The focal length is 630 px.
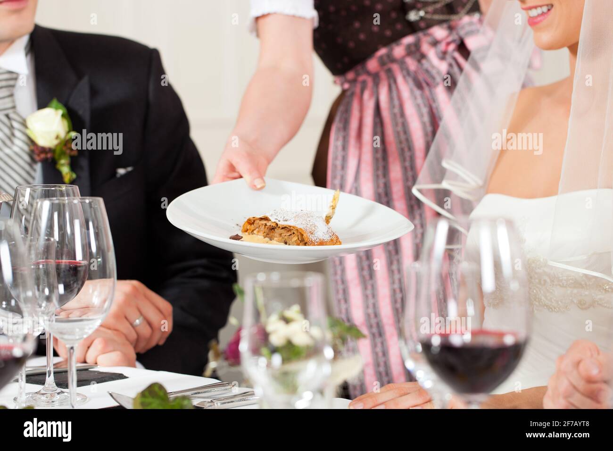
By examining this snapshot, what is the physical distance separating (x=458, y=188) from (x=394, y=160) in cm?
42

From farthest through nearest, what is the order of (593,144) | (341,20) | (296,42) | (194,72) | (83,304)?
(194,72), (341,20), (296,42), (593,144), (83,304)

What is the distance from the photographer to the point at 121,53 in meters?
1.96

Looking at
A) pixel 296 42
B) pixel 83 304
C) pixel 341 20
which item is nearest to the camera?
pixel 83 304

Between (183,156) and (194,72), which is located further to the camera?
(194,72)

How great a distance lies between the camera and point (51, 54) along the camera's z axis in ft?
5.97

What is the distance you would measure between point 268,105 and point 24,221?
710mm

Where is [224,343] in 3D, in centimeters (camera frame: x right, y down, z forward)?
(-46, 66, 353)

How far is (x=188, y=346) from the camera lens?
1.71 metres

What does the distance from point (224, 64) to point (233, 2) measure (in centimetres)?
36

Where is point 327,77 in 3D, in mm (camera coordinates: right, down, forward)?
(121, -871, 3689)

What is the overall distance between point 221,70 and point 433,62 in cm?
201

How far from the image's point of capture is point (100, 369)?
104 centimetres

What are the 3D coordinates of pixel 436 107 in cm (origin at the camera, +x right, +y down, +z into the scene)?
(41, -37, 196)

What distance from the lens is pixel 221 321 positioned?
1.83m

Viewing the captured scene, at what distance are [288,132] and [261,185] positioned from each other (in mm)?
329

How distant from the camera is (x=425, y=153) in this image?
6.42 ft

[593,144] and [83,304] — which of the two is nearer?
[83,304]

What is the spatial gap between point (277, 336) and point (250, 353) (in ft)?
0.10

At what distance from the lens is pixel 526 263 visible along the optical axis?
1.35 m

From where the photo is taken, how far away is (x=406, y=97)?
1.97 m

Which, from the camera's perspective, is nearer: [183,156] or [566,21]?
[566,21]

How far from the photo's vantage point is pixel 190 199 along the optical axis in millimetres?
1083
